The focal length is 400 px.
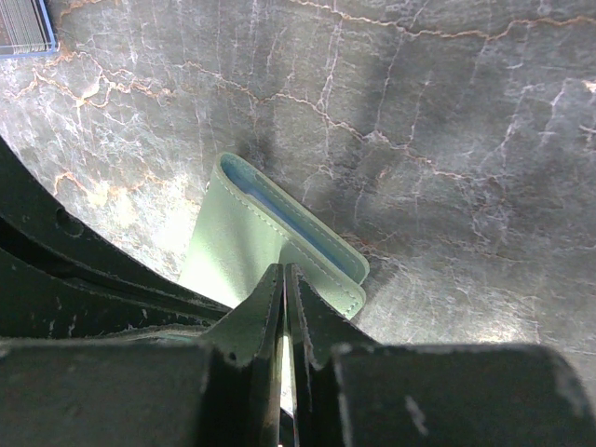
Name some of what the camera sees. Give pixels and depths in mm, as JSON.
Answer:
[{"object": "card holder", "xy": [246, 233], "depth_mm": 159}]

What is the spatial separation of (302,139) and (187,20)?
2.61 inches

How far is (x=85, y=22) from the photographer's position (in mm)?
193

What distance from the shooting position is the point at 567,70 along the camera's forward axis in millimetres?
91

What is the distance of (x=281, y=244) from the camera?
15.1 centimetres

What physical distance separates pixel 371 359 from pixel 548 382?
0.014 metres

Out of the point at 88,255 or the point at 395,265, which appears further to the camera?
the point at 395,265

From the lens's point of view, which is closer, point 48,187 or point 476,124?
point 476,124

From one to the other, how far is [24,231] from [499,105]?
0.387ft

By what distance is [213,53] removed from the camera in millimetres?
152

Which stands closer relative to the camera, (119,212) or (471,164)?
(471,164)

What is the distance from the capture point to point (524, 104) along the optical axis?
0.099 meters

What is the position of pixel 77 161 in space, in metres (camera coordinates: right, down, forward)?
(-0.142, -0.040, 0.256)

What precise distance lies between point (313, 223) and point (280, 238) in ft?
0.044

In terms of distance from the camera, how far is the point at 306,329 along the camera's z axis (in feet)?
0.279

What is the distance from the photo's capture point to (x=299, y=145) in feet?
0.474

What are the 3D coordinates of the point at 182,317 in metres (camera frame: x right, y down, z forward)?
(-0.038, 0.031, 0.132)

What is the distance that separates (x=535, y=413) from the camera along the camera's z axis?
30 millimetres
